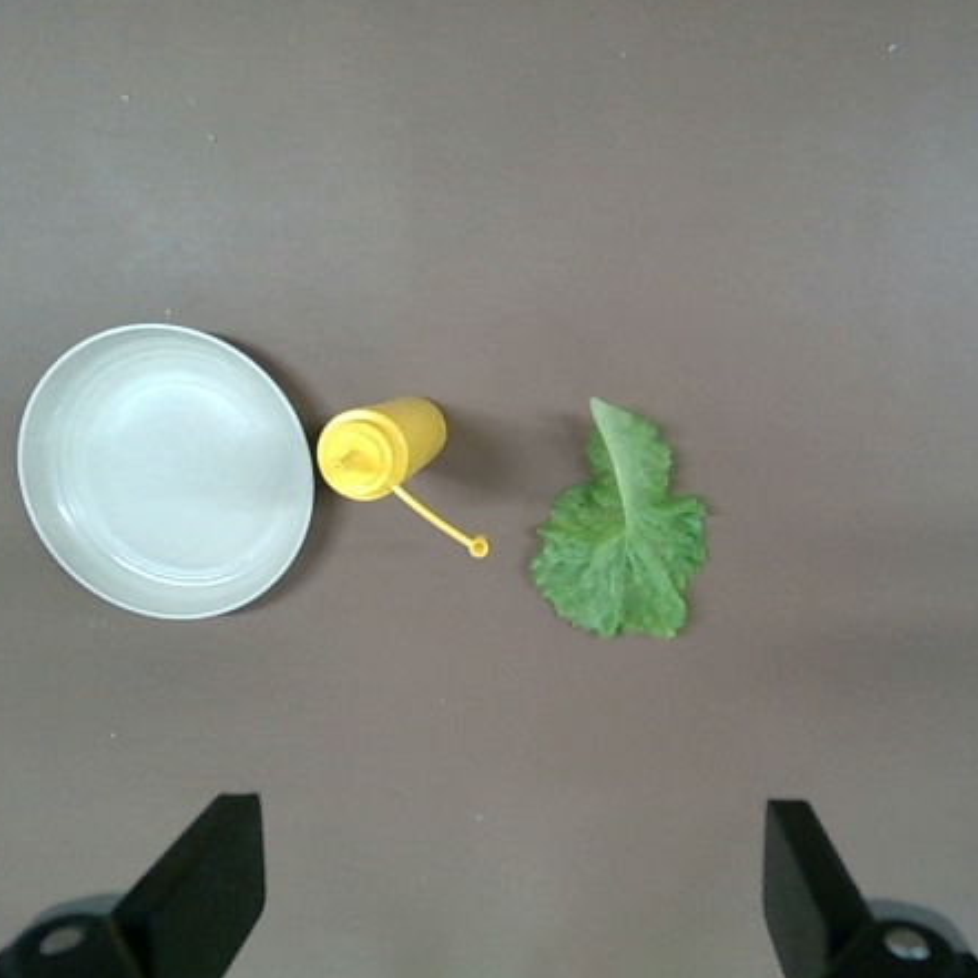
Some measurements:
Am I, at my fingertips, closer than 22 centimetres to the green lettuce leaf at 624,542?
Nope
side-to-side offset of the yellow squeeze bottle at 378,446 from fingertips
8.6 centimetres left
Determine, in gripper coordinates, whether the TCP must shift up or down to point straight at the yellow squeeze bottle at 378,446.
Up
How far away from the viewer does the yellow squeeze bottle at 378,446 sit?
42.9 centimetres
